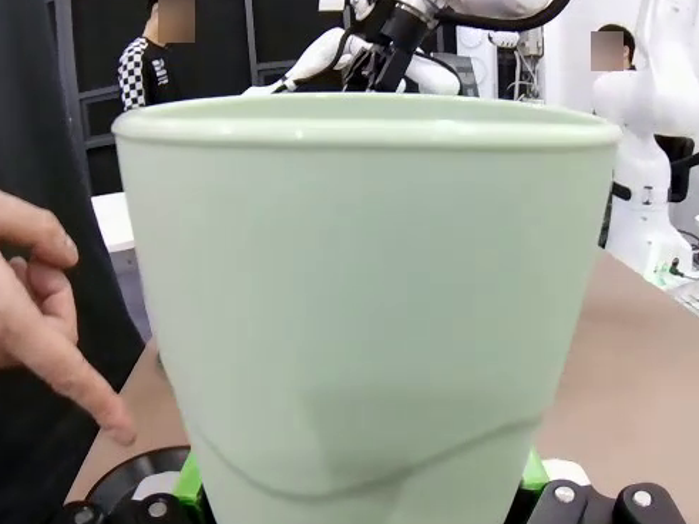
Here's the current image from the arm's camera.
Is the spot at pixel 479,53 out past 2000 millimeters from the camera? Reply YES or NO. YES.
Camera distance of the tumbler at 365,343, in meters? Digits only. 0.061
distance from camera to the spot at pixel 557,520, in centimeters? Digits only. 8.6
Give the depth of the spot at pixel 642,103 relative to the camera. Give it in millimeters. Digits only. 732
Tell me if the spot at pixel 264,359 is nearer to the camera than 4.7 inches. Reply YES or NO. YES.
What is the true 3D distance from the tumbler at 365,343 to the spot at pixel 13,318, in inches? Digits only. 7.4
